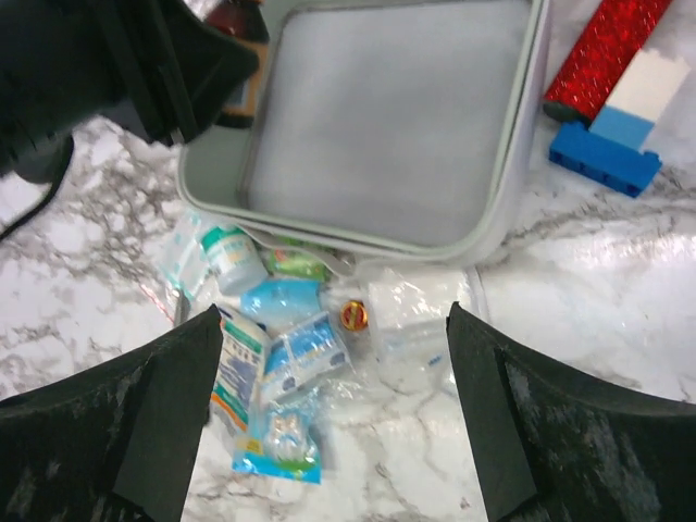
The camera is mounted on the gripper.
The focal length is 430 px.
[request] Distance of the light grey zippered medicine kit at 520,141 from the gripper fingertips? (in mm) Return JSON.
[reply] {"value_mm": 175}
